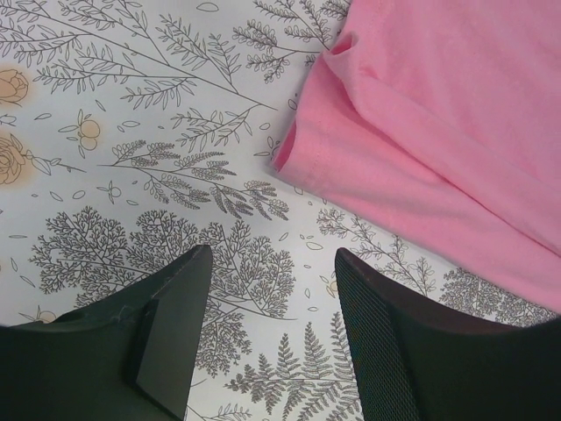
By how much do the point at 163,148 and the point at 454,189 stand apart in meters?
0.186

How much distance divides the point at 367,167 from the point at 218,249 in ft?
0.344

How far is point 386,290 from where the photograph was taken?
9.4 cm

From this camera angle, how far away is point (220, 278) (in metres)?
0.214

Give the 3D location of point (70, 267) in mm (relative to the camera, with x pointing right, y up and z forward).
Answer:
(-119, -32, 199)

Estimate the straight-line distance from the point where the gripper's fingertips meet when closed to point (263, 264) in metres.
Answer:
0.068

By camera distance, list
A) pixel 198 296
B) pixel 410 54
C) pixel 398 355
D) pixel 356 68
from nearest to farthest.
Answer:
pixel 398 355, pixel 198 296, pixel 356 68, pixel 410 54

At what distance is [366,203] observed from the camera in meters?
0.218

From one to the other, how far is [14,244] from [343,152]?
0.197m

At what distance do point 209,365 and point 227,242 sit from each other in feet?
0.275

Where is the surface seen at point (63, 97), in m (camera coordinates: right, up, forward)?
(-0.113, 0.062, 0.183)

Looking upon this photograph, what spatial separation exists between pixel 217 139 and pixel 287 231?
6.9 centimetres

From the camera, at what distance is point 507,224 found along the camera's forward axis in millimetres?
237

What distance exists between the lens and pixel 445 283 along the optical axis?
0.238 metres

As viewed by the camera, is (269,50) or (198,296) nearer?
(198,296)

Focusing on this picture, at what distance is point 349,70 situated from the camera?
180 mm

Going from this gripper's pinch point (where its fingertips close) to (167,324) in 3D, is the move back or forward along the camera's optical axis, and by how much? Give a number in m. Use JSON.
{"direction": "back", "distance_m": 0.057}

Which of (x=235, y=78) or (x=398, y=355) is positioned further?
(x=235, y=78)

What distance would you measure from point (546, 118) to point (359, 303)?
8.57 inches

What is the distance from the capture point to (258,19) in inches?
7.46

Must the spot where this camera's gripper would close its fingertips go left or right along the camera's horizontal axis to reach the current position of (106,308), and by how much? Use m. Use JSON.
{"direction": "left", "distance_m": 0.038}

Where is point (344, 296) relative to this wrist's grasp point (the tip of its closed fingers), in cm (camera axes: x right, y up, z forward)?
(2.8, -1.3, -2.2)

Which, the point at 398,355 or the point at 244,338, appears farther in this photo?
the point at 244,338

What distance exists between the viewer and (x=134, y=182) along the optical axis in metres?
0.196

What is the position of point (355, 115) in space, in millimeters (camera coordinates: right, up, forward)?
(49, 59, 206)

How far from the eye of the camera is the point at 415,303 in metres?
0.086

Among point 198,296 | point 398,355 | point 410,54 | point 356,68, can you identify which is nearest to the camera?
point 398,355
